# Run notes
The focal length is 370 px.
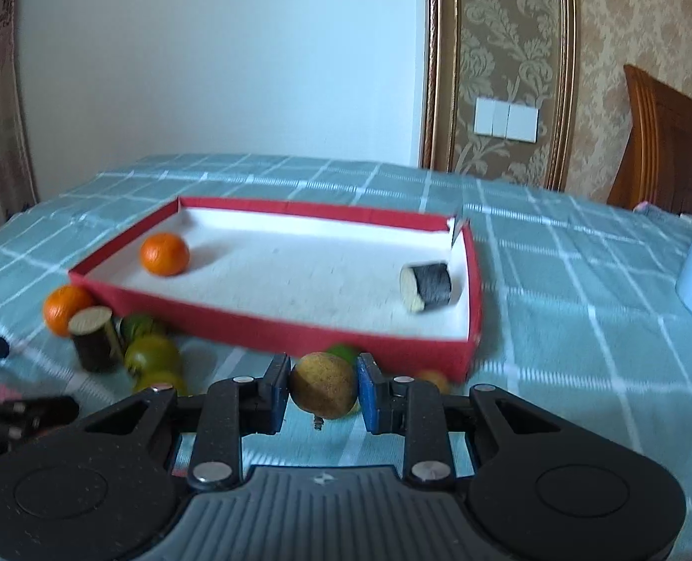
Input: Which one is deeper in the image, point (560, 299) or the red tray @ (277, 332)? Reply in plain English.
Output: Looking at the red tray @ (277, 332) and point (560, 299), the one further back is point (560, 299).
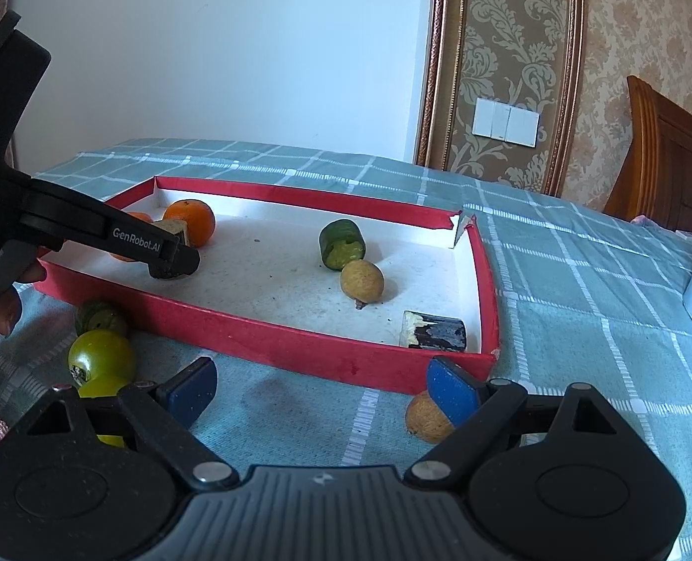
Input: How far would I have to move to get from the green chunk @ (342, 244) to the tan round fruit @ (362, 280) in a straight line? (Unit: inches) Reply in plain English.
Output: The green chunk @ (342, 244) and the tan round fruit @ (362, 280) sit about 1.6 inches from each other.
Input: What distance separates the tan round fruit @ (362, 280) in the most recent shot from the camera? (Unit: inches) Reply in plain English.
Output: The camera is separated from the tan round fruit @ (362, 280) in the most recent shot by 9.4 inches.
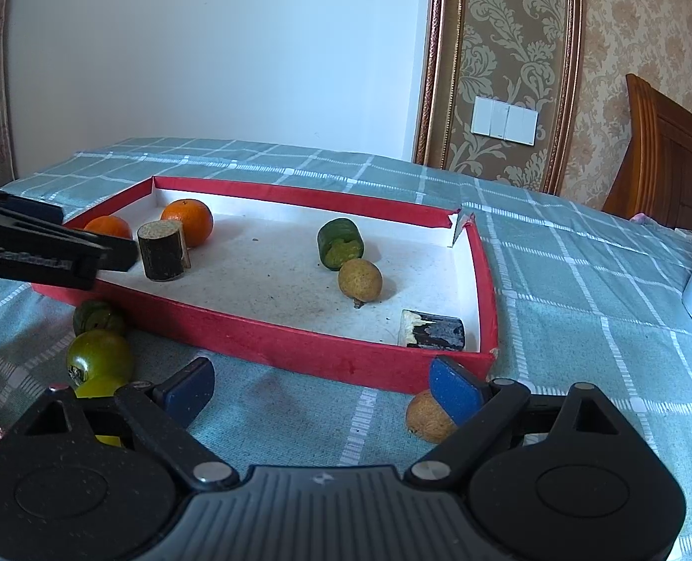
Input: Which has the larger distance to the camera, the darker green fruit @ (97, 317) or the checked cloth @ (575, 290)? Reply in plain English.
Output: Of the two, the darker green fruit @ (97, 317) and the checked cloth @ (575, 290), the farther is the checked cloth.
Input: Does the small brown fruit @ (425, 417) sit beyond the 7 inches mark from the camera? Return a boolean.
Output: false
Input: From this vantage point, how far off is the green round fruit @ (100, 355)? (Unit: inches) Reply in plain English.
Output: From where the picture was taken, the green round fruit @ (100, 355) is about 5.6 inches away.
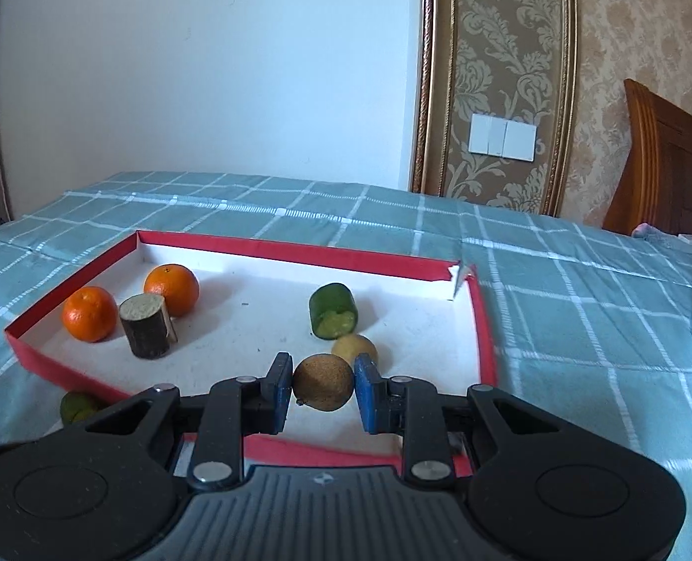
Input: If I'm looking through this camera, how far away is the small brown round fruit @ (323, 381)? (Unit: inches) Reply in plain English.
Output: The camera depth at the small brown round fruit @ (323, 381) is 4.8 inches.
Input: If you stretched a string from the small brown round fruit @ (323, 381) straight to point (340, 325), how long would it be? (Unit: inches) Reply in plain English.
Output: As the crow flies, the small brown round fruit @ (323, 381) to point (340, 325) is 5.4 inches.
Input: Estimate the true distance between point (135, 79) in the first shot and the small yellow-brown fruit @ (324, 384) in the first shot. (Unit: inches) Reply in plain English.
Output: The Euclidean distance from point (135, 79) in the first shot to the small yellow-brown fruit @ (324, 384) in the first shot measures 41.7 inches.
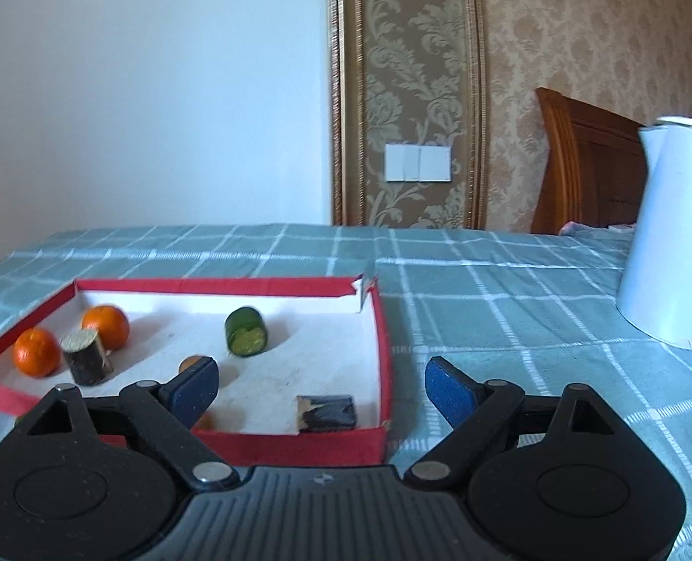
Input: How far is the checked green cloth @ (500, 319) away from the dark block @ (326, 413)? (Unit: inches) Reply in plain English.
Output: Straight-line distance, the checked green cloth @ (500, 319) to the dark block @ (326, 413): 9.1 inches.
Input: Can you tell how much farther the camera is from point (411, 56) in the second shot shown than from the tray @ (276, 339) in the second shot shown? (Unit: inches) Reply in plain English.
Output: Along the optical axis, point (411, 56) in the second shot shown is offset behind the tray @ (276, 339) in the second shot shown by 23.6 inches.
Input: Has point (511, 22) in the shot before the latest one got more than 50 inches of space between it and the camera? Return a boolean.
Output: false
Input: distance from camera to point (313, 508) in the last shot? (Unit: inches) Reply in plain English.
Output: Along the camera's viewing axis, point (313, 508) in the last shot is 1.9 inches out.
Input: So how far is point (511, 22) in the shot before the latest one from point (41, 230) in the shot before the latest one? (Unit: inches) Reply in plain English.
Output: The distance from point (511, 22) in the shot before the latest one to point (41, 230) in the shot before the latest one is 39.3 inches.
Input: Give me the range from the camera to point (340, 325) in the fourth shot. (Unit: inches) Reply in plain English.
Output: From where the picture was taken, point (340, 325) in the fourth shot is about 10.1 inches away.
